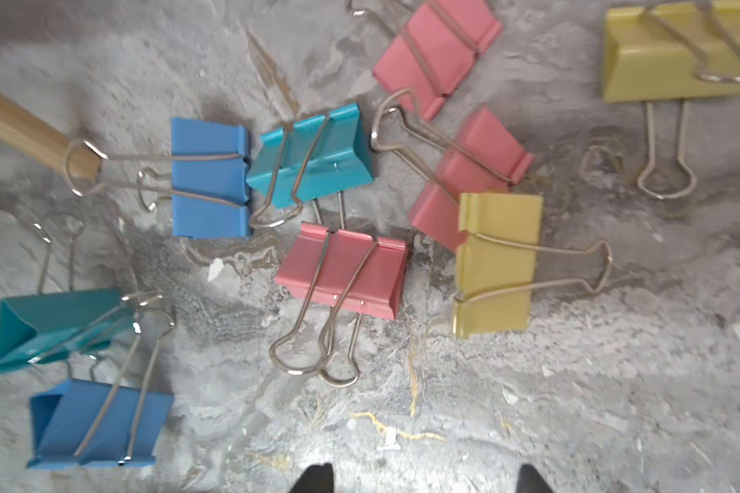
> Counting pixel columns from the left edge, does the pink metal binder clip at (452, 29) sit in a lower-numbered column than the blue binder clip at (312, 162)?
no
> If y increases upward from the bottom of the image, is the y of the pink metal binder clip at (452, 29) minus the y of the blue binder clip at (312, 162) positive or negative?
positive
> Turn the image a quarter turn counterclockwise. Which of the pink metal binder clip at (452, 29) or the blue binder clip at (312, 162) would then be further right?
the blue binder clip
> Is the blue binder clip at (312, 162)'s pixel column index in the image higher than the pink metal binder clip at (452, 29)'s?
no
